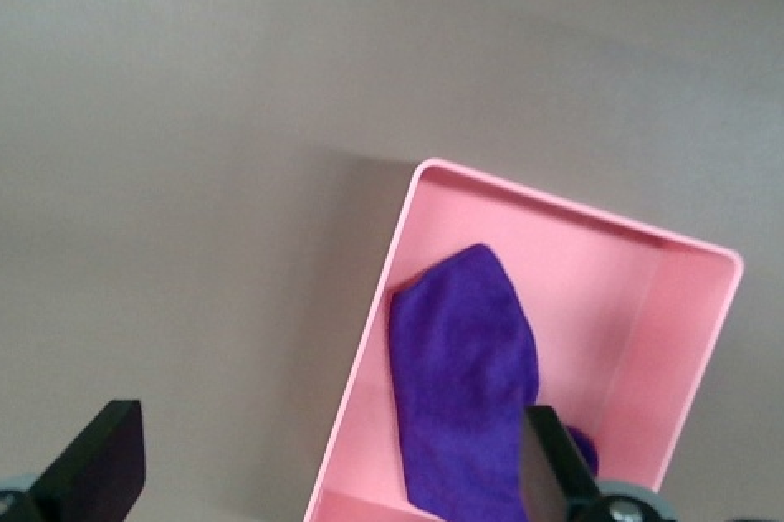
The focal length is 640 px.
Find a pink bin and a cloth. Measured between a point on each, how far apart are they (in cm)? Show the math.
Pink bin: at (675, 349), depth ≈ 49.4 cm
Cloth: at (468, 390), depth ≈ 54.2 cm
Offset in the image plane ≈ 16.1 cm
Depth offset = 54.2 - 49.4 = 4.8 cm
Straight-line distance = √(offset in the image plane² + depth offset²) = √(16.1² + 4.8²) = 16.8 cm
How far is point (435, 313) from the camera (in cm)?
54.3
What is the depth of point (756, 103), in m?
0.533
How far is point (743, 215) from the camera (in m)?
0.543
